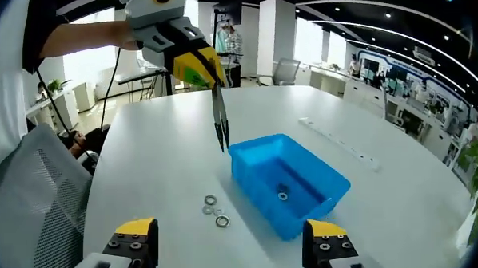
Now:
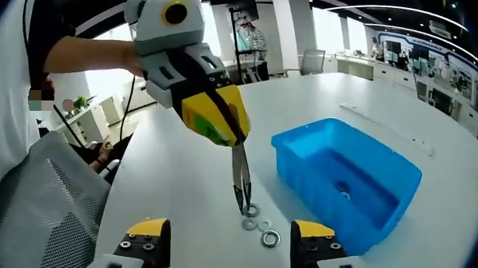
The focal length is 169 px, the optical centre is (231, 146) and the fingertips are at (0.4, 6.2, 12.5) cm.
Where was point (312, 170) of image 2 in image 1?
[258, 174]
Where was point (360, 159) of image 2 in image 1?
[301, 169]
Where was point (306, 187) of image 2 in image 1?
[252, 186]
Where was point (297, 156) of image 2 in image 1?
[246, 163]
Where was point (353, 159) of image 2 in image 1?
[296, 168]
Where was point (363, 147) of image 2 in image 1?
[304, 160]
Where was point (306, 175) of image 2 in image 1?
[253, 178]
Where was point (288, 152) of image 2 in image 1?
[239, 159]
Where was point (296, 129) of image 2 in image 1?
[249, 141]
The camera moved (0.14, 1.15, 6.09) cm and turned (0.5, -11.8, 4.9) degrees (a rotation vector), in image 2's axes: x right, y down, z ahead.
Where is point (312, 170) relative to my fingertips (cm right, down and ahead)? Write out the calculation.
Same point in image 1: (258, 174)
Lens distortion: too large to triangulate
Depth by eye ≈ 14.4 cm
Right of the camera ≈ 7.5 cm
Down from the camera ≈ 2.2 cm
Offset = (right, down, depth) − fingertips = (7.5, 2.2, 14.4) − (0.4, 6.2, 12.5) = (7.1, -4.0, 1.9) cm
Would closing now pinch that exact spot? no
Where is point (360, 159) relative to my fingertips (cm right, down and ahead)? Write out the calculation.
Same point in image 1: (301, 169)
Lens distortion: too large to triangulate
Depth by eye ≈ 18.6 cm
Right of the camera ≈ 17.9 cm
Down from the camera ≈ 1.9 cm
Offset = (right, down, depth) − fingertips = (17.9, 1.9, 18.6) − (0.4, 6.2, 12.5) = (17.5, -4.3, 6.1) cm
Would closing now pinch that exact spot? no
